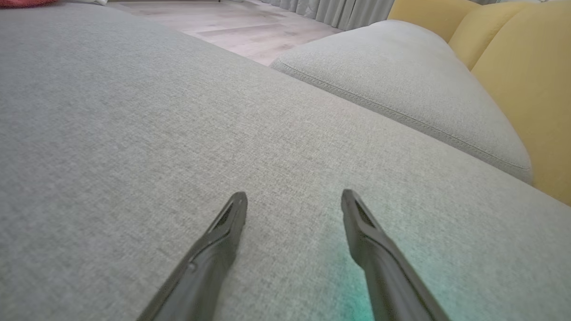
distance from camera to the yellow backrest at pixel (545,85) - 531 millimetres
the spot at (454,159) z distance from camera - 211 millimetres
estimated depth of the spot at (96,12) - 328 millimetres
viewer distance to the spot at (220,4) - 2617 millimetres
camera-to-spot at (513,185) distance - 205 millimetres
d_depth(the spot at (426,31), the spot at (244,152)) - 1587 millimetres
